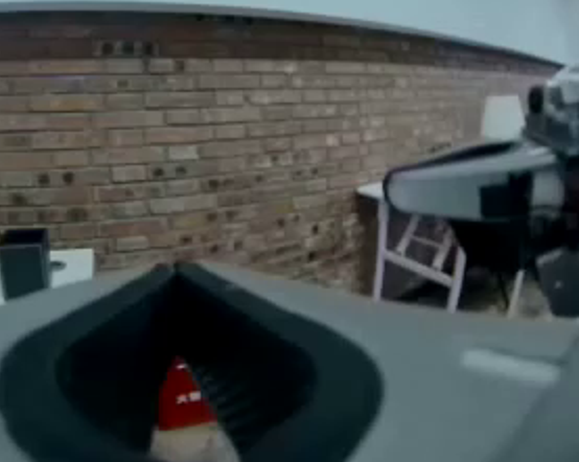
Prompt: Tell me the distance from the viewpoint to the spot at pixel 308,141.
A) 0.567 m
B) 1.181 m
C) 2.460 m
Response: B

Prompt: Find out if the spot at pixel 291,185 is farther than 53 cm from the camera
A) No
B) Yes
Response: B

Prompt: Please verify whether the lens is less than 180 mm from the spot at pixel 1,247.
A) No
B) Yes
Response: A

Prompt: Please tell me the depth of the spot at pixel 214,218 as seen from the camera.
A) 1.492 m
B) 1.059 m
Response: B

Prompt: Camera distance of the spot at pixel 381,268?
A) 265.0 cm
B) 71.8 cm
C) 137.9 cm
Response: C

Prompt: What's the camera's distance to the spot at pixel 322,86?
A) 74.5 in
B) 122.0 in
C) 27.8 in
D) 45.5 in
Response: D

